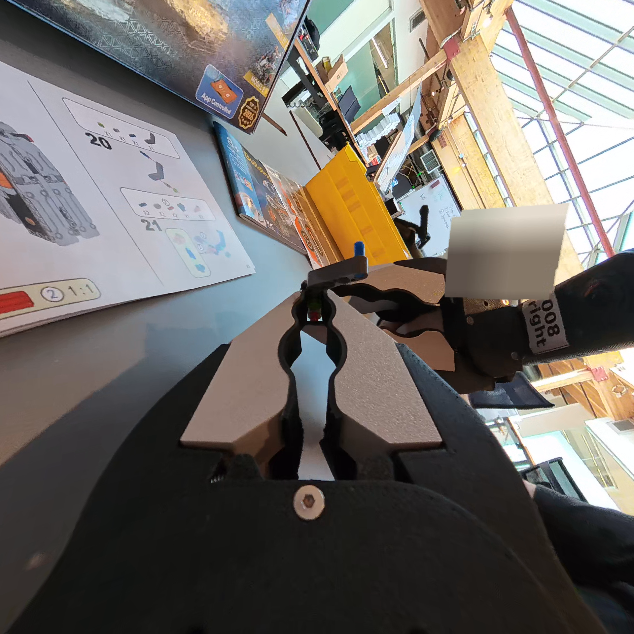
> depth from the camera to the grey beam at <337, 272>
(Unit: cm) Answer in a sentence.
The distance between the lens and the grey beam at <337, 272> is 11.7 centimeters.
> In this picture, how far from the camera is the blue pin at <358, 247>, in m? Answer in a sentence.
In camera coordinates, the blue pin at <358, 247> has a depth of 0.117 meters.
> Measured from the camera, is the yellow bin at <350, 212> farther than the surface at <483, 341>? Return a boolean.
True
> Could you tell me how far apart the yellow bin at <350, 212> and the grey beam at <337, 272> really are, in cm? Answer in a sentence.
From the yellow bin at <350, 212> to the grey beam at <337, 272> it is 40.8 centimeters.
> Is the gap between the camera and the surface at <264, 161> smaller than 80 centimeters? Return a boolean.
True
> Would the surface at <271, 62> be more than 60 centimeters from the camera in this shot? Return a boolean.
False
